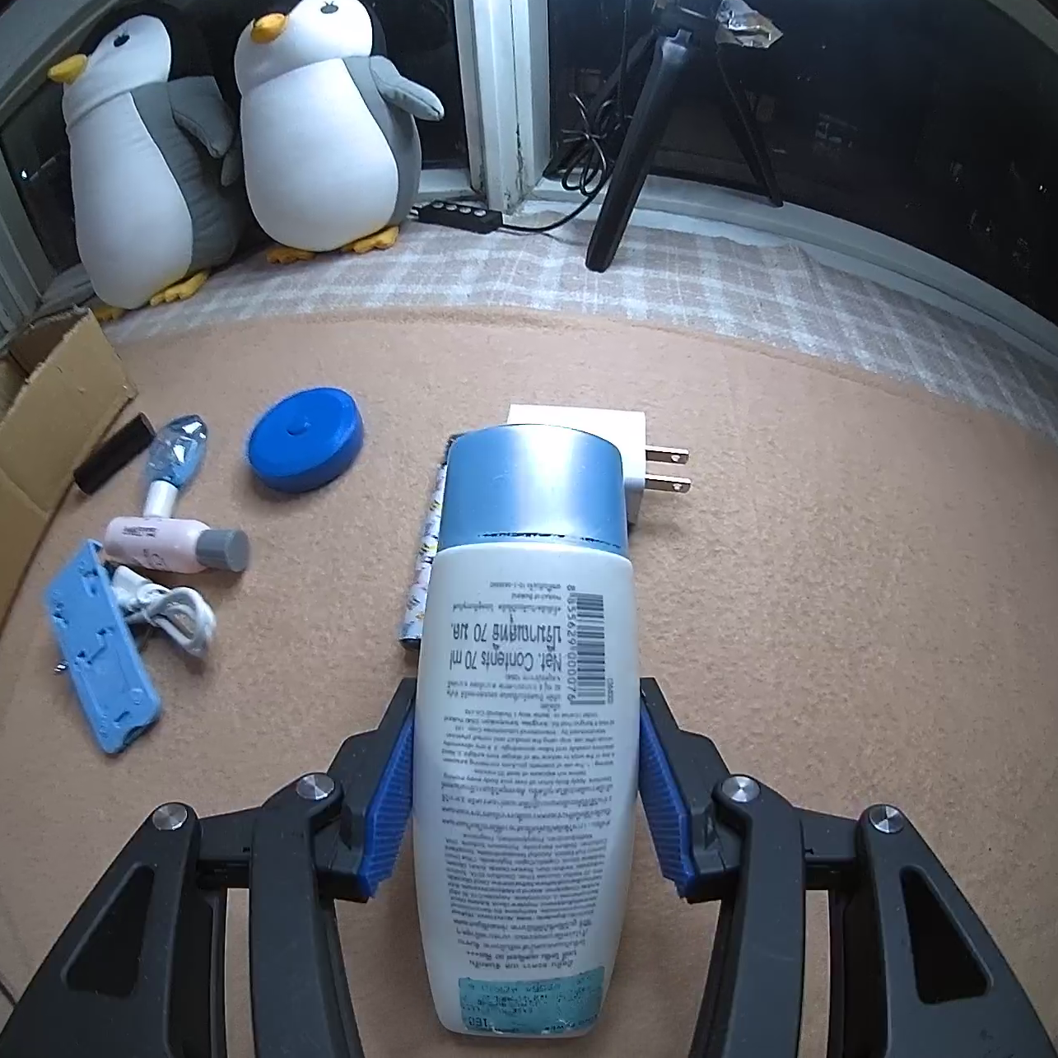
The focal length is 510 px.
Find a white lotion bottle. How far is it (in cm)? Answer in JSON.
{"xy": [524, 729], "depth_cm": 9.0}
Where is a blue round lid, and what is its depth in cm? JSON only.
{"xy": [304, 440], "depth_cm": 18.2}
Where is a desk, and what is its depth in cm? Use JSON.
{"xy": [895, 646], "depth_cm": 14.5}
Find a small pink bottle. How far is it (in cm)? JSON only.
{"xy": [174, 547], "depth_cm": 15.6}
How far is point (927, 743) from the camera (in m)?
0.126
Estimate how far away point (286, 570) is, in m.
0.168
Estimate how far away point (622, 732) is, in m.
0.095
